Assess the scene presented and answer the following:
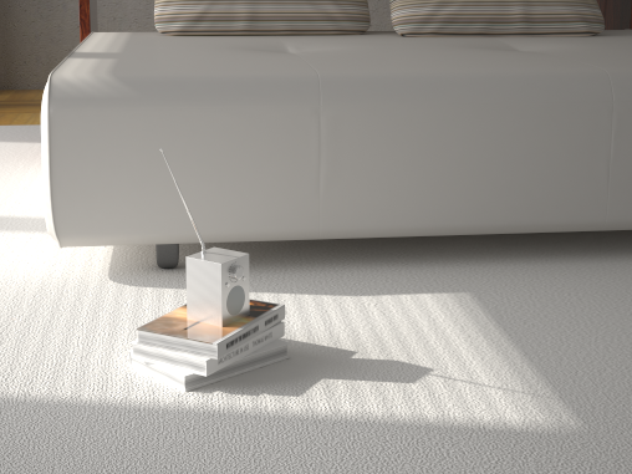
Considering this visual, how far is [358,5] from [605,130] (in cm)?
141

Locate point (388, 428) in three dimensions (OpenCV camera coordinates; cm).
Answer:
(13, 34, 196)

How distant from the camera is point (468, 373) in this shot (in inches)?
86.9

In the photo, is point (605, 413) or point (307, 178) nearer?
point (605, 413)

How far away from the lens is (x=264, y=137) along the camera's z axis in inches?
109

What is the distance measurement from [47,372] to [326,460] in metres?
0.67

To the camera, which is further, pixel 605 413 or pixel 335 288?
pixel 335 288

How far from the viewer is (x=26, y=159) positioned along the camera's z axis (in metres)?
4.39

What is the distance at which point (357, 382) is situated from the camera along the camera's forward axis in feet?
7.09

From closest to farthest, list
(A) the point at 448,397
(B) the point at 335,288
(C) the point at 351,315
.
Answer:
(A) the point at 448,397 < (C) the point at 351,315 < (B) the point at 335,288

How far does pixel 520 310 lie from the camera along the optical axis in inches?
102

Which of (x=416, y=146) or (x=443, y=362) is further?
(x=416, y=146)

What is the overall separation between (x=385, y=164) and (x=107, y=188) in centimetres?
70

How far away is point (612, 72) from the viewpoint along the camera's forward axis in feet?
9.46

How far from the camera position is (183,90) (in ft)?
8.93

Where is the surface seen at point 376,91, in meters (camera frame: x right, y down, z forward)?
(0.15, -0.37, 2.78)

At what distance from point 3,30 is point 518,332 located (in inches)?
190

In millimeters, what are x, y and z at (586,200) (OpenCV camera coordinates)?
(719, -96, 2909)

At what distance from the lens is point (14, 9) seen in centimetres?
642

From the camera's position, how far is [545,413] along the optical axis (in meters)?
2.02

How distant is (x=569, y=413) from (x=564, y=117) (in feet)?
3.47

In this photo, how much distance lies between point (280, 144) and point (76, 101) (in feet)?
1.68

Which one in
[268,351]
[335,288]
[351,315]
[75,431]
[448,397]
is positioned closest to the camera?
[75,431]
